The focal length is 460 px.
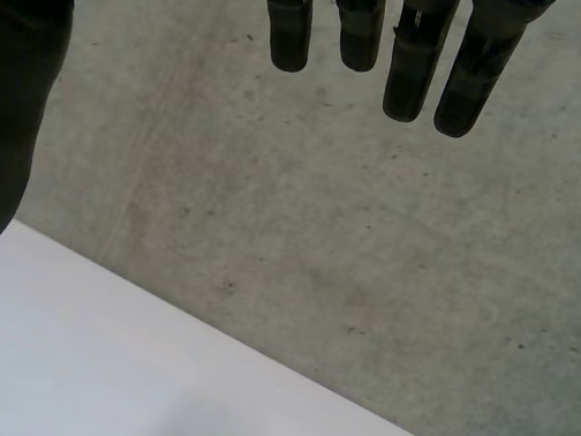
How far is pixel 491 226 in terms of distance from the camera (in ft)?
2.15

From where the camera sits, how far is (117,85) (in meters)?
0.68

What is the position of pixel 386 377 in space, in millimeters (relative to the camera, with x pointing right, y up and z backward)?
(151, -251, -712)

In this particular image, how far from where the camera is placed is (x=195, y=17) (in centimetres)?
65.0

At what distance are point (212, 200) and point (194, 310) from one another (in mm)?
185

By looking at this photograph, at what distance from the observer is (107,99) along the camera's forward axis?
683mm

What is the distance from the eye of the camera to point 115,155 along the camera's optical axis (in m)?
0.70

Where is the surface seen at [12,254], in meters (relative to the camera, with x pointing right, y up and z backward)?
(-0.387, -0.050, -0.609)

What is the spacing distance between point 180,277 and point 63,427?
327 mm

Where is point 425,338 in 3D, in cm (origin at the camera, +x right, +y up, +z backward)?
(20.5, -18.3, -69.4)

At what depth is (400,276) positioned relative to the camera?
68.2cm

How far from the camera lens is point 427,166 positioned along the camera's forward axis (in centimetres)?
65.2

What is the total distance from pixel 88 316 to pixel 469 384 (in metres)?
0.57

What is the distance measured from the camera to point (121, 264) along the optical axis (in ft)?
2.39

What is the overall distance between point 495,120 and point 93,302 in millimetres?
602

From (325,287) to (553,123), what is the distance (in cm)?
38.6

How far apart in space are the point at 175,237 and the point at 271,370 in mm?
254

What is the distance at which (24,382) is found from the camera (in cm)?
43.1
